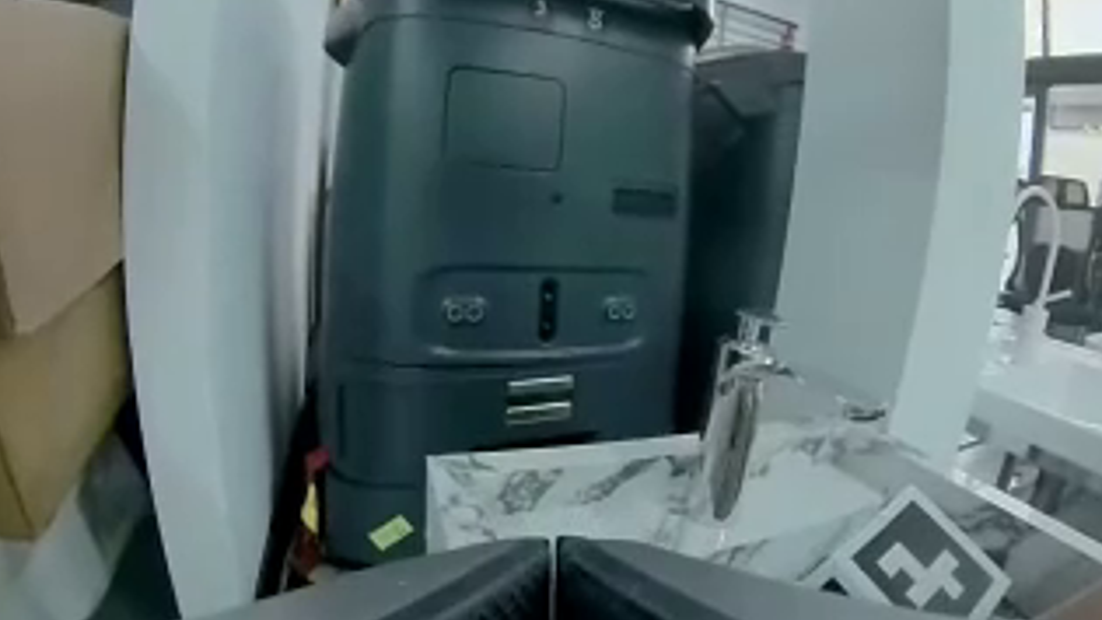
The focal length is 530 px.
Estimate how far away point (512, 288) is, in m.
0.727
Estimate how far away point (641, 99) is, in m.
0.759
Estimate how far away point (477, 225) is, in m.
0.694
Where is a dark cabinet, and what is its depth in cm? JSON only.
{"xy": [502, 253], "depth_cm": 71.3}
